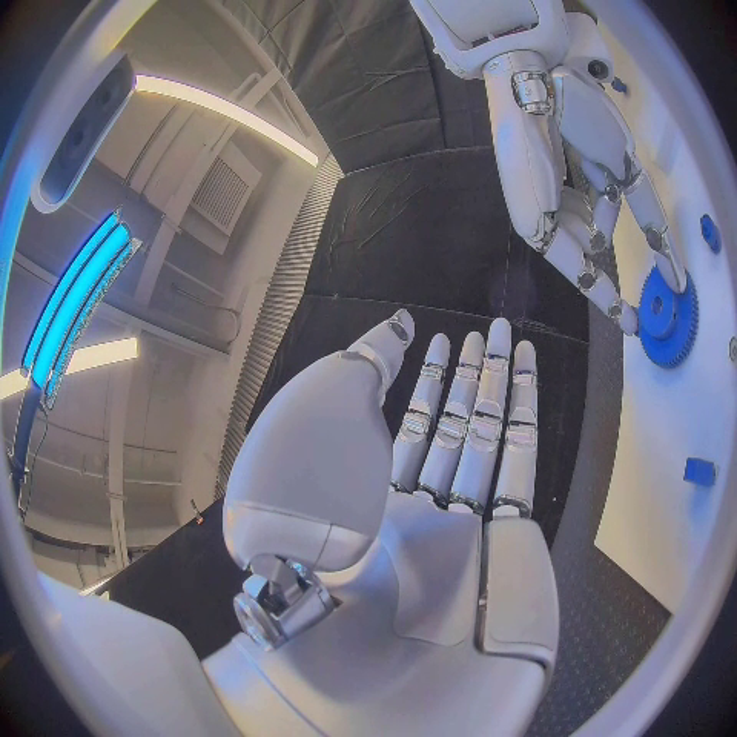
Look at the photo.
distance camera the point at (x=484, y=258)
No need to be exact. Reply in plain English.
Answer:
The distance from the camera to the point at (x=484, y=258) is 0.61 m.
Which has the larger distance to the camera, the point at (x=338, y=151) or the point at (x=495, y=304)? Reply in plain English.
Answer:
Of the pair the point at (x=338, y=151) and the point at (x=495, y=304), the one farther out is the point at (x=338, y=151).
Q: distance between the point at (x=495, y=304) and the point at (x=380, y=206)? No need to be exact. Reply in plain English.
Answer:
The point at (x=495, y=304) and the point at (x=380, y=206) are 0.69 m apart.
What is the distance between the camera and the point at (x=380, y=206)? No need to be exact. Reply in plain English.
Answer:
The point at (x=380, y=206) has a depth from the camera of 0.92 m.
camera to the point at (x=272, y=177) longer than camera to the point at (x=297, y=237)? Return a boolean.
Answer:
true
